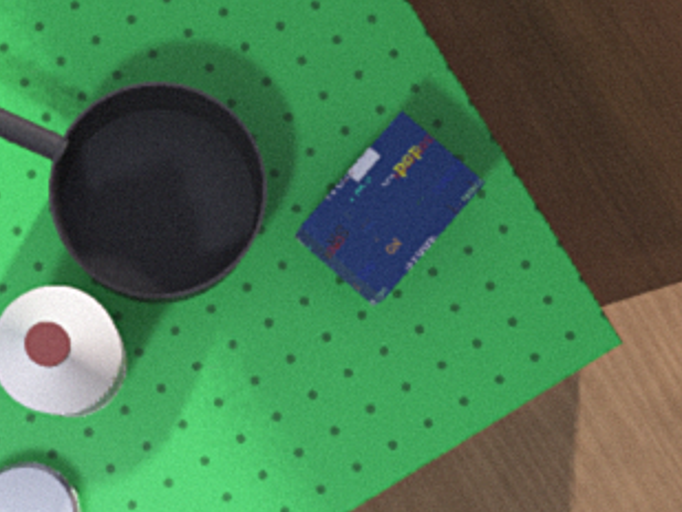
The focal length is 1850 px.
Can you tell if the bottle near (x=58, y=352) is closer to the camera than the box near (x=389, y=208)?

yes

If I'm looking through this camera, how far away is the pot near (x=129, y=179)? Answer in metres.

1.52

How much further from the camera does the spot at pixel (x=98, y=230) appear to be than the spot at pixel (x=54, y=343)? Answer in metres.

0.32

I'd like the distance from the camera to the spot at pixel (x=248, y=217). Answer in metres.

1.53

From the spot at pixel (x=497, y=416), how far is the bottle near (x=58, y=352)? Answer in metres.

0.46

How far away from the viewer does the spot at pixel (x=389, y=276) sit? Answer in metres.

1.46

Quick one: depth of the spot at pixel (x=497, y=416)? Answer in metres.

1.53

distance from the pot near (x=129, y=179) to the box near (x=389, y=208)? Answer in metres.

0.22

